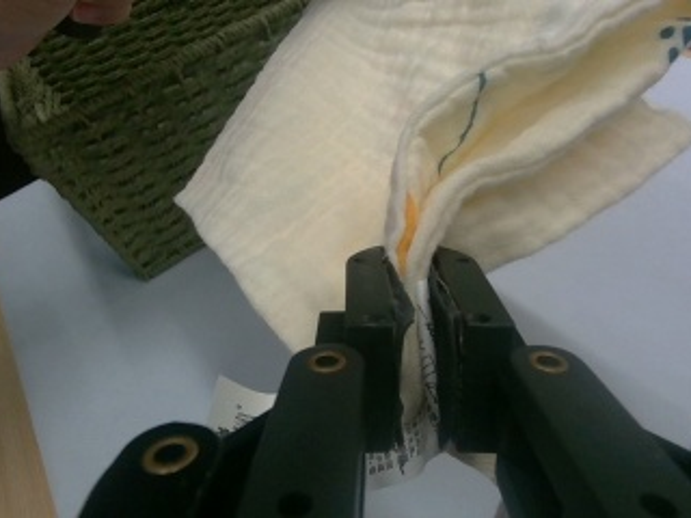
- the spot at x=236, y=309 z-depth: 29 centimeters
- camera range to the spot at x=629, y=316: 23 centimeters
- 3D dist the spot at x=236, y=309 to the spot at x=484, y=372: 23 centimeters
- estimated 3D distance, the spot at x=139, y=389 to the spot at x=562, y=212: 25 centimeters
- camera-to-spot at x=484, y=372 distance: 7 centimeters
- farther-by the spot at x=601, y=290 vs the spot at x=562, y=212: 13 centimeters
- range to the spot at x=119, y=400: 27 centimeters
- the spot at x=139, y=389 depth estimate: 27 centimeters
